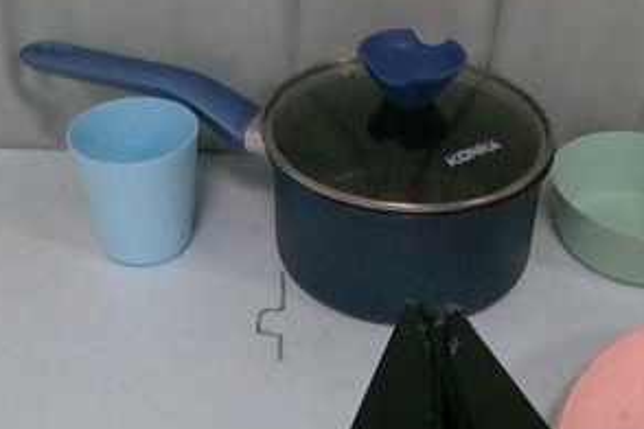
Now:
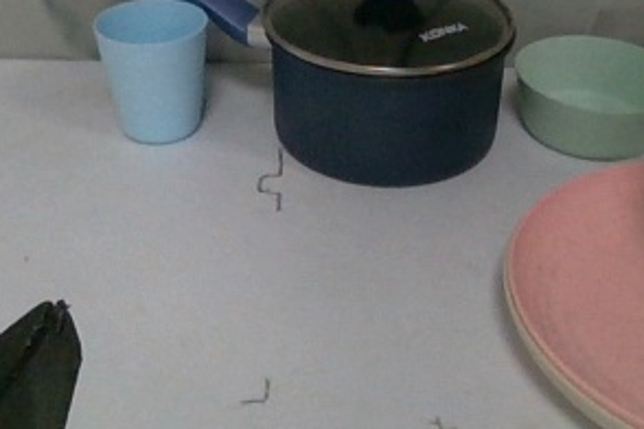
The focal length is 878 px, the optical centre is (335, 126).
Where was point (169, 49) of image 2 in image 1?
[155, 167]
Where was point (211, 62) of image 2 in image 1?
[204, 155]
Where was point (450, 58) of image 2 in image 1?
[479, 189]
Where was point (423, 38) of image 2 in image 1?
[450, 162]
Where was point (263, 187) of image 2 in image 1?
[263, 326]
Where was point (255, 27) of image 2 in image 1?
[253, 132]
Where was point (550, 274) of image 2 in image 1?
out of view
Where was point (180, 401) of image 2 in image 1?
out of view
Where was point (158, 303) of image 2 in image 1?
out of view
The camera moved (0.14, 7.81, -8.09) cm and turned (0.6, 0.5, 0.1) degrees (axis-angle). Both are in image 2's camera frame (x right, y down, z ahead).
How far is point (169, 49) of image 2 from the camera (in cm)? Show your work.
Match in image 1: (155, 167)
Lens distortion: small
Corrected for the turn = (155, 167) rotated by (-0.6, -0.5, -0.1) degrees = (147, 177)
Parallax in y = 177 - 49 = 128 px
Pixels from centre = 177 - 126 = 51 px
Depth = (focal length * move down - pixels from centre * move ahead) / parallax = (878 * 7.81 - 51 * (-8.09)) / 128 = (6857.18 - (-412.59)) / 128 = 7269.77 / 128 = 56.8 cm
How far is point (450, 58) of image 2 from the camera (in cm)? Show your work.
Match in image 1: (479, 189)
Lens distortion: small
Corrected for the turn = (479, 189) rotated by (-0.6, -0.5, -0.1) degrees = (471, 198)
Parallax in y = 198 - 58 = 140 px
Pixels from centre = 198 - 126 = 72 px
Depth = (focal length * move down - pixels from centre * move ahead) / parallax = (878 * 7.81 - 72 * (-8.09)) / 140 = (6857.18 - (-582.48)) / 140 = 7439.66 / 140 = 53.1 cm
